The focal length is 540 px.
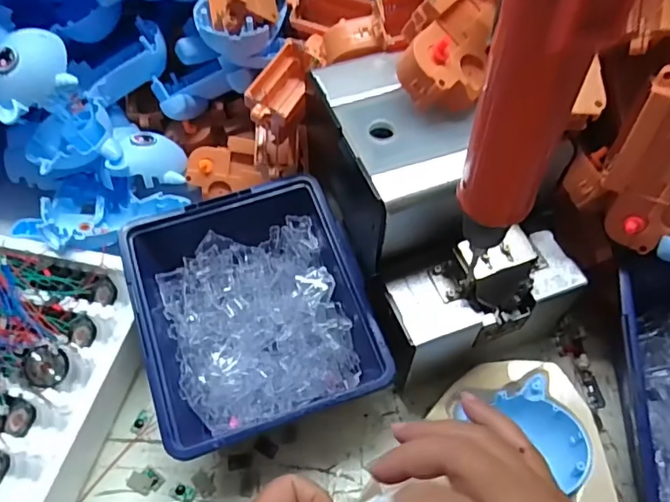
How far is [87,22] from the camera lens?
1.530 ft

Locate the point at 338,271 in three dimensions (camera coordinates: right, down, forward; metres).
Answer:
(0.002, 0.014, 0.369)

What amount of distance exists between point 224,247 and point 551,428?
0.249 metres

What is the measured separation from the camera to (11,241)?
0.403 metres

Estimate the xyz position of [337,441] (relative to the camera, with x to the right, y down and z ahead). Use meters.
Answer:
(0.002, 0.130, 0.359)

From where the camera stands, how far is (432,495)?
217 millimetres

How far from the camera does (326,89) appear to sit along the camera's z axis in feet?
1.101

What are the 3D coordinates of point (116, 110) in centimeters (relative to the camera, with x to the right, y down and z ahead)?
(-19.8, -12.7, 48.8)

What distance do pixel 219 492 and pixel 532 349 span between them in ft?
0.799

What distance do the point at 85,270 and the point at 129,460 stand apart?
0.145 metres

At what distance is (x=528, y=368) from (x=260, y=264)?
0.198m

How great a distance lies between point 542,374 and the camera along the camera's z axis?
330mm

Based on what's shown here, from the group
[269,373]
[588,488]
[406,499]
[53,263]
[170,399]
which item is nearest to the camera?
[406,499]

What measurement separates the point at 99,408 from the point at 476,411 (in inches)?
9.39

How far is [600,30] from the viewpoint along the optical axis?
0.156 meters

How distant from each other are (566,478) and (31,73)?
0.452 metres

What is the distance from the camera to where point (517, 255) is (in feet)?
1.055

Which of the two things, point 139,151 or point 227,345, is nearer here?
point 227,345

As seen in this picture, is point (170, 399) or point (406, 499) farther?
point (170, 399)

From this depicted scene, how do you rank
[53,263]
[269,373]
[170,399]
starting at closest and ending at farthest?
1. [170,399]
2. [269,373]
3. [53,263]

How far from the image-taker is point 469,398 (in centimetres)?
28.4

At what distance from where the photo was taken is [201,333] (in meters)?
0.374

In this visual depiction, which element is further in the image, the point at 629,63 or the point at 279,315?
the point at 279,315
